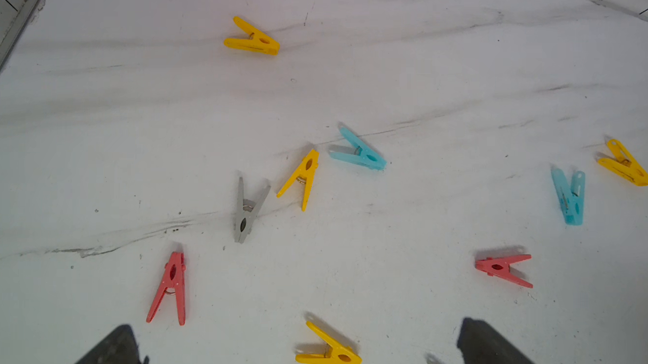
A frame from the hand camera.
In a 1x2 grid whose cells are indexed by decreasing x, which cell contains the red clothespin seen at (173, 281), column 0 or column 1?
column 1
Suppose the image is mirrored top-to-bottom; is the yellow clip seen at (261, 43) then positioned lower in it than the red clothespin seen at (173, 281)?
yes
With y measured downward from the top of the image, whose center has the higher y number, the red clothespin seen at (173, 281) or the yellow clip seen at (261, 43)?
the red clothespin
